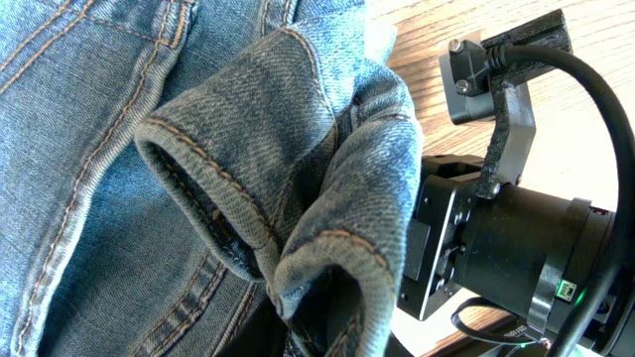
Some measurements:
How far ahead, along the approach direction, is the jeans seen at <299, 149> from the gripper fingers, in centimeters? 2.8 cm
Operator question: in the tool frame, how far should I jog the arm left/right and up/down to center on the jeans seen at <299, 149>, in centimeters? 0.5 cm left, then 3.5 cm up
